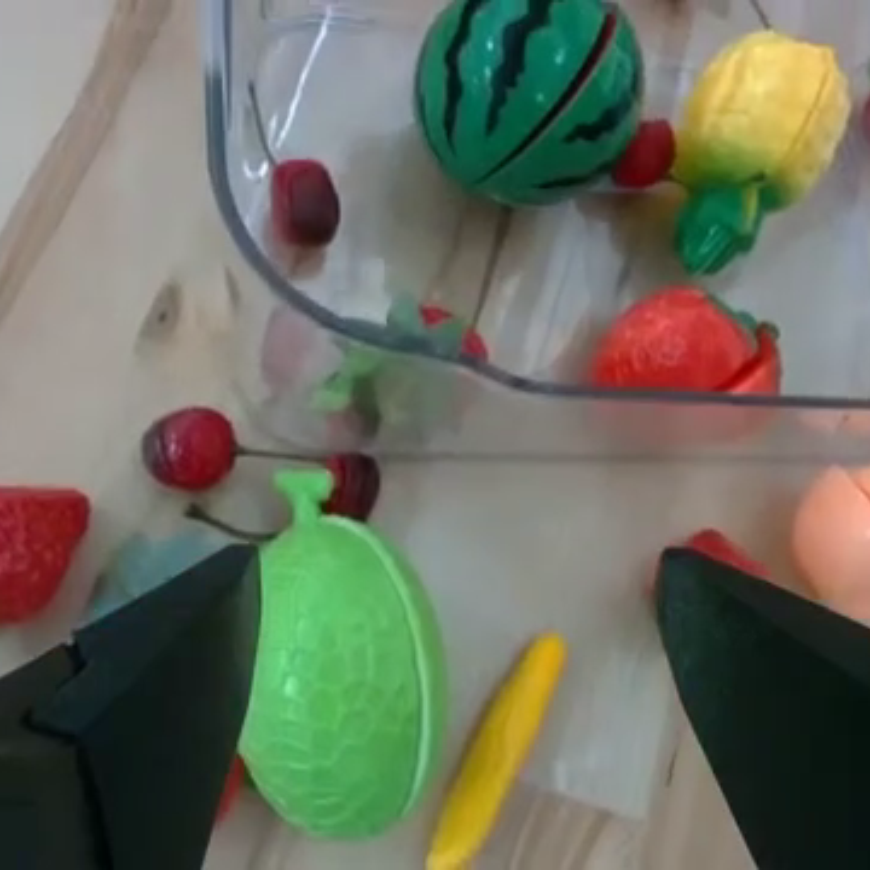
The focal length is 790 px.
Is the striped watermelon found to the left or right of the lime green fruit at (349, 685) in this wrist-cam image? Answer: right
Is the claw currently positioned left of the cherry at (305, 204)? (Y/N) Answer: N
What horizontal direction, left or right, takes the red fruit at (10, 530) to the striped watermelon in this picture? Answer: right
Down or up: in the picture, where is the lime green fruit at (349, 685) compared with the striped watermelon? Answer: down
With the lime green fruit at (349, 685) as the fixed target, is the red fruit at (10, 530) moved down or up in the image? Answer: down
To land on the cherry, should the lime green fruit at (349, 685) move up or down on screen? Answer: up
